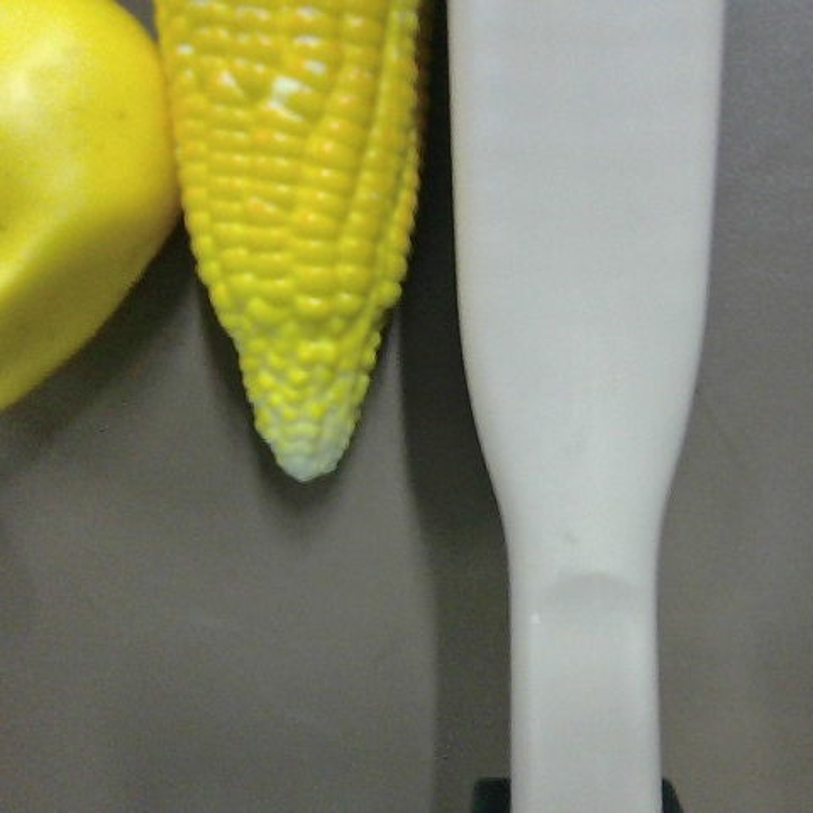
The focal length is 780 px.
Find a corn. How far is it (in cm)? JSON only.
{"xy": [295, 97], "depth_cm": 12.4}
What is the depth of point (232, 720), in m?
0.193
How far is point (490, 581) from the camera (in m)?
0.184
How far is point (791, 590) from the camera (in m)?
0.182
